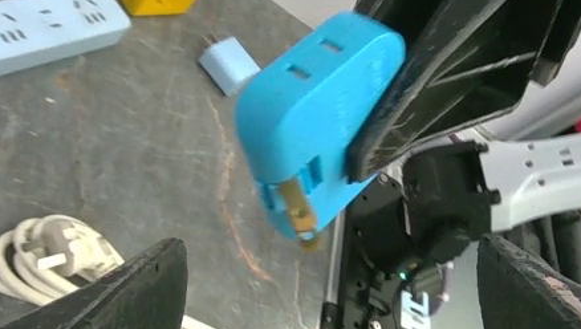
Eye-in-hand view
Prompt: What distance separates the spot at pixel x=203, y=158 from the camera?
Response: 50 centimetres

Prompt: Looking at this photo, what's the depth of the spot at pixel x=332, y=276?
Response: 52 centimetres

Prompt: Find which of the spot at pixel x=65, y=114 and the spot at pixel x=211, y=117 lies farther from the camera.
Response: the spot at pixel x=211, y=117

